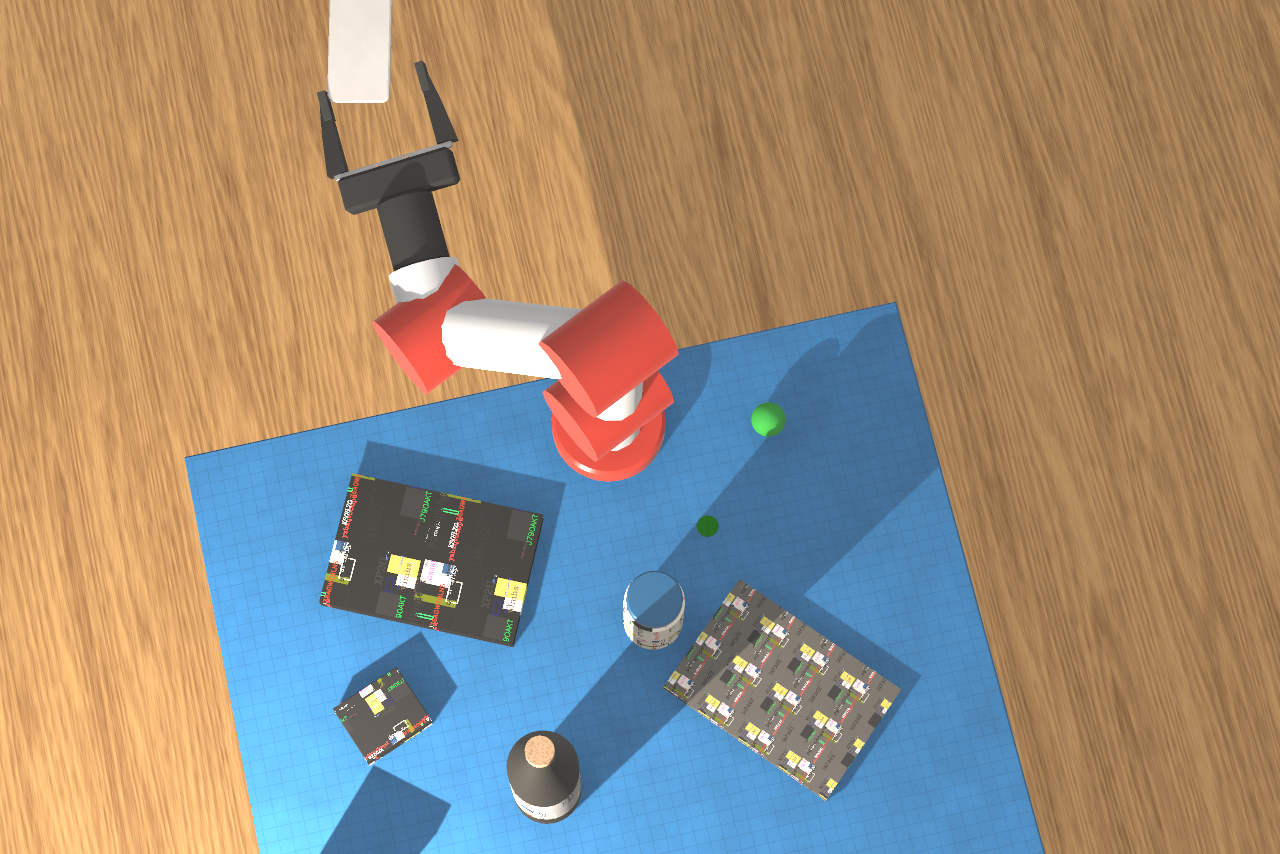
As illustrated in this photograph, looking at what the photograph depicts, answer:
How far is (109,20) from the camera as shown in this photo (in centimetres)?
410.2

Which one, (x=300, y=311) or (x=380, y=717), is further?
(x=300, y=311)

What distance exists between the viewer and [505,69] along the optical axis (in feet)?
13.40

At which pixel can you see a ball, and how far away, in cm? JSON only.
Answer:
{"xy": [768, 419], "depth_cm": 297.4}

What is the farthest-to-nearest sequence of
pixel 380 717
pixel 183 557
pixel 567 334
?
1. pixel 183 557
2. pixel 380 717
3. pixel 567 334

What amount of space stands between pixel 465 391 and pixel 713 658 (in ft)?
3.67

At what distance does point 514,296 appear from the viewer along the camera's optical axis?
3.98 meters

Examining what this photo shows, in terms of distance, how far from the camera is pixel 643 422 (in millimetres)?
2873

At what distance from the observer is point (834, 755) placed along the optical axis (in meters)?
2.90

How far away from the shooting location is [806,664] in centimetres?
292.7

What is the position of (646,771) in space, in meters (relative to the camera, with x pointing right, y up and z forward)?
(0.007, -0.386, 2.905)

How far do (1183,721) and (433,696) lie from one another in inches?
54.02

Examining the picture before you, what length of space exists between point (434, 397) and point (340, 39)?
115.1 centimetres

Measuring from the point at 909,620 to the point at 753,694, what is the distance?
0.655 ft

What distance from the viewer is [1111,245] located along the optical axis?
4.01 meters

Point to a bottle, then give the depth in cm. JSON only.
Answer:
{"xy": [544, 776], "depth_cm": 266.8}

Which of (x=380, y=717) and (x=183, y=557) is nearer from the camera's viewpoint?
(x=380, y=717)

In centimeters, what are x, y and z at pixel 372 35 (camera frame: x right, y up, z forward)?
(-29.4, 43.0, 285.1)

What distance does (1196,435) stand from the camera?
3.94 meters
